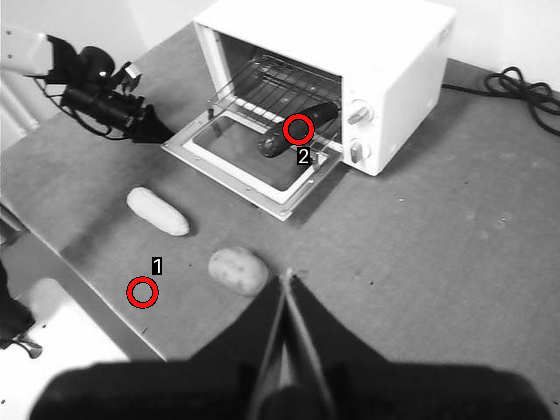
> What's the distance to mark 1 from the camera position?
About 60.0 centimeters from the camera.
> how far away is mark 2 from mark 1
About 34.2 centimeters apart.
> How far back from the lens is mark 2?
Maybe 60.2 centimeters.
